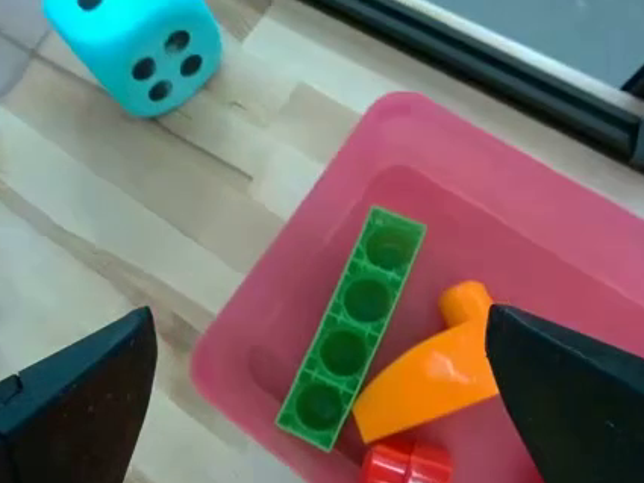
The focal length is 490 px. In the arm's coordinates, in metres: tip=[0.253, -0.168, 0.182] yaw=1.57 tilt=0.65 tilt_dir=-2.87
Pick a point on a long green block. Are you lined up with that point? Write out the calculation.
Long green block: pixel (331, 374)
Spot straight below the gripper: (365, 363)
Offset right in the picture ≈ -0.018 m
Offset up in the picture ≈ -0.005 m
Picture right, in the arm's axes = (cos(yaw), sin(yaw)) = (cos(1.57), sin(1.57)) = (0.001, 1.000)
Picture up, in the arm's axes = (-sin(yaw), cos(yaw)) = (-1.000, 0.001)
Move = offset right × picture right + offset up × picture up = -0.018 × (0.001, 1.000) + (-0.005) × (-1.000, 0.001) = (0.005, -0.018) m
Goal = tip + move = (0.253, -0.168) + (0.005, -0.018) = (0.258, -0.186) m
Length of the move = √(0.005² + (-0.018)²) = 0.019 m
Lined up (within 0.02 m)? 0.019 < 0.02, so yes
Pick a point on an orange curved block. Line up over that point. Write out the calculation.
Orange curved block: pixel (438, 380)
Spot straight below the gripper: (365, 363)
Offset right in the picture ≈ 0.036 m
Offset up in the picture ≈ -0.008 m
Picture right, in the arm's axes = (cos(yaw), sin(yaw)) = (cos(1.57), sin(1.57)) = (0.001, 1.000)
Picture up, in the arm's axes = (-sin(yaw), cos(yaw)) = (-1.000, 0.001)
Move = offset right × picture right + offset up × picture up = 0.036 × (0.001, 1.000) + (-0.008) × (-1.000, 0.001) = (0.008, 0.036) m
Goal = tip + move = (0.253, -0.168) + (0.008, 0.036) = (0.261, -0.132) m
Length of the move = √(0.008² + 0.036²) = 0.037 m
Lined up already (within 0.02 m)? 0.037 ≥ 0.02, so no
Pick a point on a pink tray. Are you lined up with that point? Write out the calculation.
Pink tray: pixel (570, 261)
Spot straight below the gripper: (365, 363)
Offset right in the picture ≈ 0.119 m
Offset up in the picture ≈ 0.059 m
Picture right, in the arm's axes = (cos(yaw), sin(yaw)) = (cos(1.57), sin(1.57)) = (0.001, 1.000)
Picture up, in the arm's axes = (-sin(yaw), cos(yaw)) = (-1.000, 0.001)
Move = offset right × picture right + offset up × picture up = 0.119 × (0.001, 1.000) + 0.059 × (-1.000, 0.001) = (-0.059, 0.119) m
Goal = tip + move = (0.253, -0.168) + (-0.059, 0.119) = (0.194, -0.049) m
Length of the move = √((-0.059)² + 0.119²) = 0.133 m
Lined up (within 0.02 m)? 0.133 ≥ 0.02, so no
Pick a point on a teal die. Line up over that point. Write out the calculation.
Teal die: pixel (140, 29)
Spot straight below the gripper: (365, 363)
Offset right in the picture ≈ -0.116 m
Offset up in the picture ≈ 0.181 m
Picture right, in the arm's axes = (cos(yaw), sin(yaw)) = (cos(1.57), sin(1.57)) = (0.001, 1.000)
Picture up, in the arm's axes = (-sin(yaw), cos(yaw)) = (-1.000, 0.001)
Move = offset right × picture right + offset up × picture up = -0.116 × (0.001, 1.000) + 0.181 × (-1.000, 0.001) = (-0.181, -0.116) m
Goal = tip + move = (0.253, -0.168) + (-0.181, -0.116) = (0.072, -0.284) m
Length of the move = √((-0.181)² + (-0.116)²) = 0.215 m
Lined up already (within 0.02 m)? 0.215 ≥ 0.02, so no
